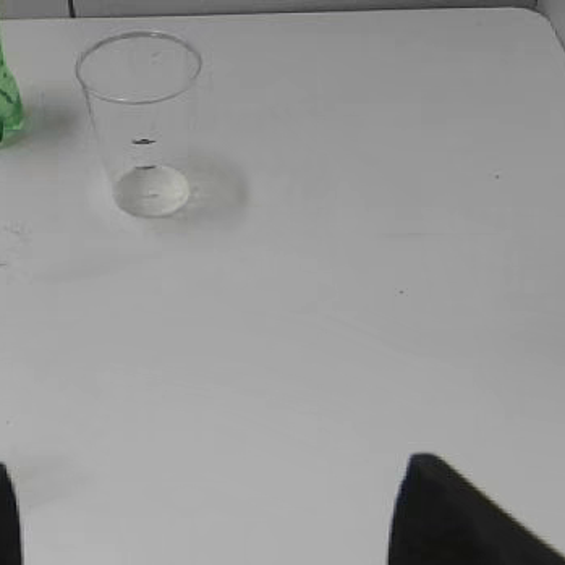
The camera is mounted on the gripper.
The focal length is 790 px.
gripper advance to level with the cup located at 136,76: 42 centimetres
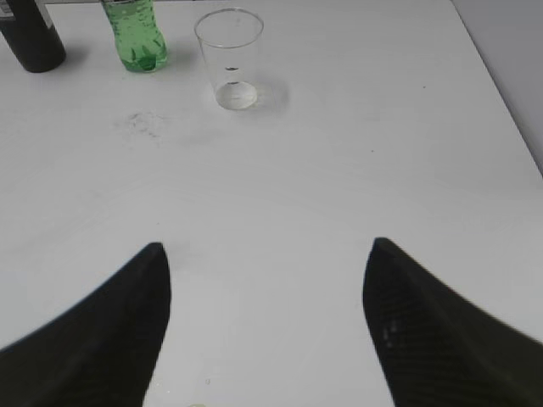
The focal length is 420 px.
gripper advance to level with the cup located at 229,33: 41 centimetres
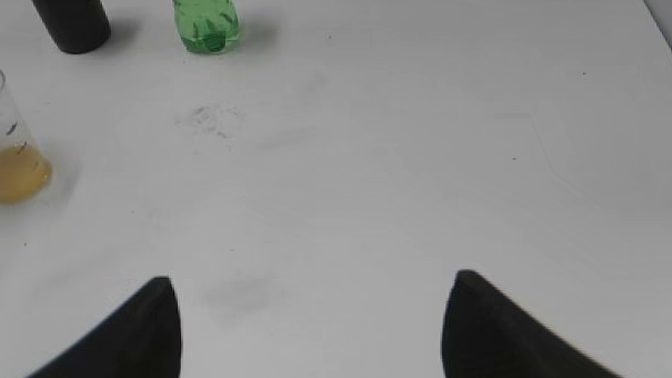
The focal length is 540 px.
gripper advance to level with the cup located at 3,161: 30 centimetres
